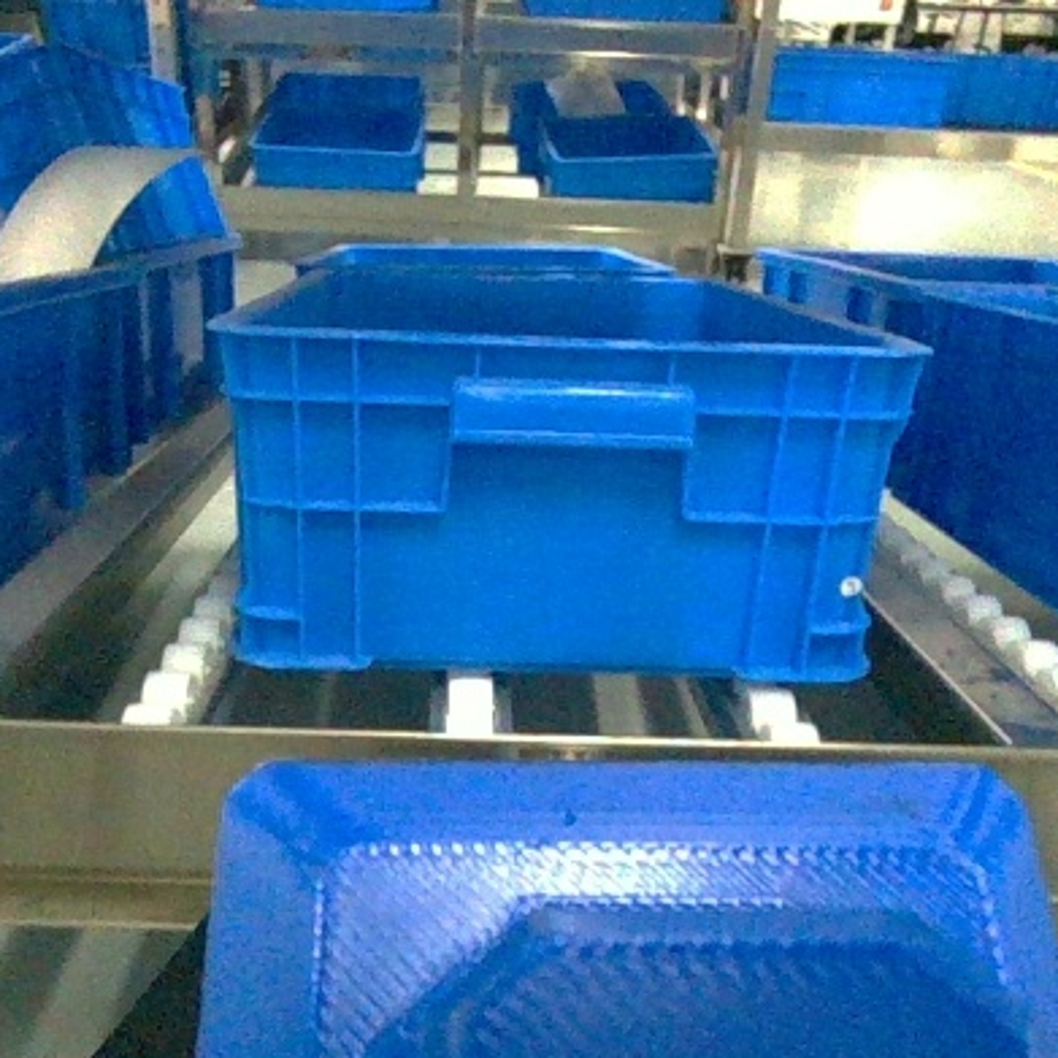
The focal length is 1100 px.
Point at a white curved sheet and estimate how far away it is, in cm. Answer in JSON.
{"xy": [87, 215], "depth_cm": 77.1}
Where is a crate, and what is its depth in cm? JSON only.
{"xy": [561, 483], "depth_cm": 48.4}
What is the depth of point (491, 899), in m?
0.070
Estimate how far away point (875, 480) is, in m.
0.493
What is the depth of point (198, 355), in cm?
112.2
